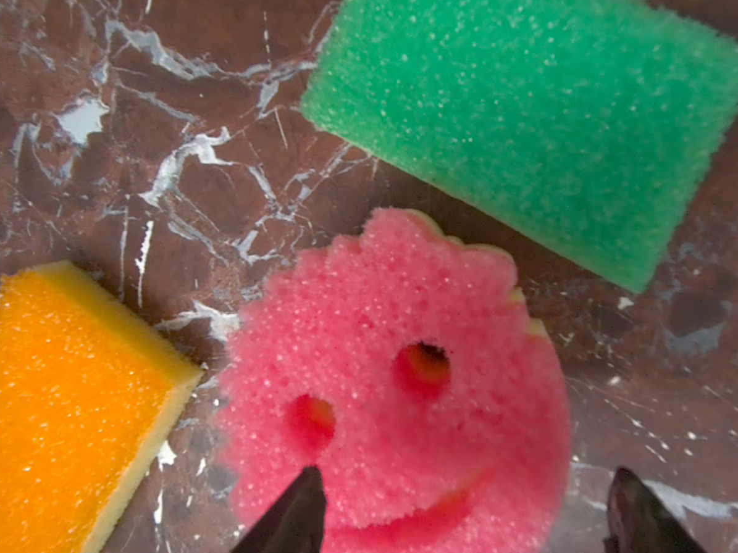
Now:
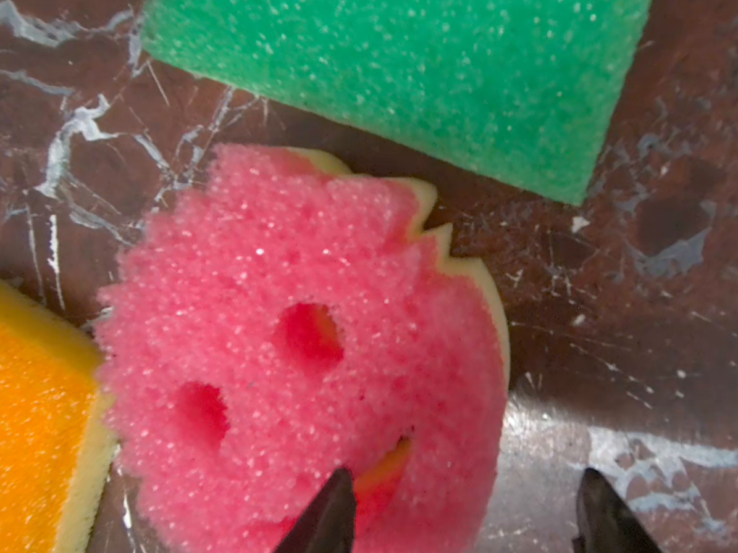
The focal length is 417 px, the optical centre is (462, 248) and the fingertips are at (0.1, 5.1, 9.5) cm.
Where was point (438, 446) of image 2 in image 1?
[519, 475]
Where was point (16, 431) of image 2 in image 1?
[88, 417]
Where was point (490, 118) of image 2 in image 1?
[582, 218]
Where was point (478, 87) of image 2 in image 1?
[576, 193]
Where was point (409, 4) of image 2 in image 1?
[531, 123]
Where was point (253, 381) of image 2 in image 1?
[366, 402]
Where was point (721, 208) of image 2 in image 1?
[736, 308]
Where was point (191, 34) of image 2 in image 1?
[346, 108]
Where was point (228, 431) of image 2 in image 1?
[332, 442]
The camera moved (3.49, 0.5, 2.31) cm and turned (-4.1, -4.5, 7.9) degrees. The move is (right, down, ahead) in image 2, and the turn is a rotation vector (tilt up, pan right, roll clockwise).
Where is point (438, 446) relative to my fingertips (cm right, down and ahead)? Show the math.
In image 1: (519, 475)
Lens distortion: small
With the camera's turn undone = (519, 475) rotated by (4.1, 4.5, -7.9) degrees = (578, 429)
Parallax in x = 578 - 438 = 140 px
Pixels from centre = 578 - 462 = 116 px
Depth = (focal length * move right - pixels from centre * move ahead) / parallax = (417 * 3.49 - 116 * 2.31) / 140 = (1455.33 - 267.96) / 140 = 1187.37 / 140 = 8.5 cm
Right of the camera ≈ -0.5 cm
Down from the camera ≈ 3.8 cm
Offset = (right, down, depth) - fingertips = (-0.5, 3.8, 8.5) - (0.1, 5.1, 9.5) = (-0.6, -1.3, -1.0) cm
Between the fingers? maybe
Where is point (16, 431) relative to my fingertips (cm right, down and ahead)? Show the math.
In image 1: (88, 417)
Lens distortion: small
With the camera's turn undone = (88, 417) rotated by (4.1, 4.5, -7.9) degrees = (174, 417)
Parallax in x = 174 - 16 = 158 px
Pixels from centre = 174 - 462 = -288 px
Depth = (focal length * move right - pixels from centre * move ahead) / parallax = (417 * 3.49 - (-288) * 2.31) / 158 = (1455.33 - (-665.28)) / 158 = 2120.61 / 158 = 13.4 cm
Right of the camera ≈ -14.4 cm
Down from the camera ≈ 5.5 cm
Offset = (right, down, depth) - fingertips = (-14.4, 5.5, 13.4) - (0.1, 5.1, 9.5) = (-14.5, 0.4, 3.9) cm
Between the fingers? no
